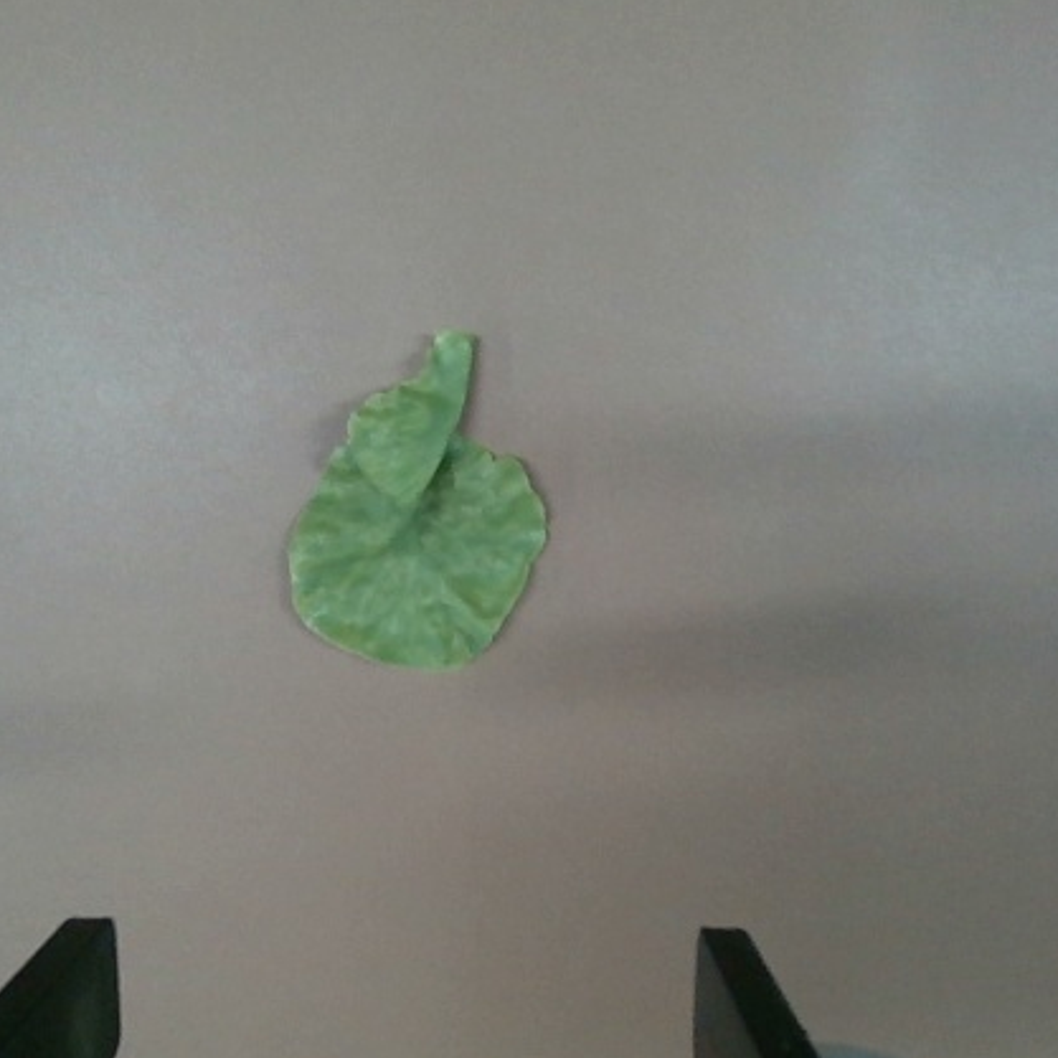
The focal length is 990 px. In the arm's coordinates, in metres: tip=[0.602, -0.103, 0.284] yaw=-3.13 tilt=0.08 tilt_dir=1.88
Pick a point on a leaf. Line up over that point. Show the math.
Leaf: pixel (417, 531)
Spot straight below the gripper: (433, 645)
Offset right in the picture: about -0.005 m
Offset up in the picture: about 0.050 m
Picture right, in the arm's axes = (cos(yaw), sin(yaw)) = (cos(-3.13), sin(-3.13)) = (-1.000, -0.012)
Picture up, in the arm's axes = (-sin(yaw), cos(yaw)) = (0.012, -1.000)
Move = offset right * picture right + offset up * picture up = -0.005 * (-1.000, -0.012) + 0.050 * (0.012, -1.000) = (0.006, -0.050) m
New position = tip + move = (0.602, -0.103) + (0.006, -0.050) = (0.608, -0.153) m
Distance to move = sqrt(0.006^2 + (-0.050)^2) = 0.050 m
Already lined up (within 0.02 m)? 0.050 >= 0.02, so no
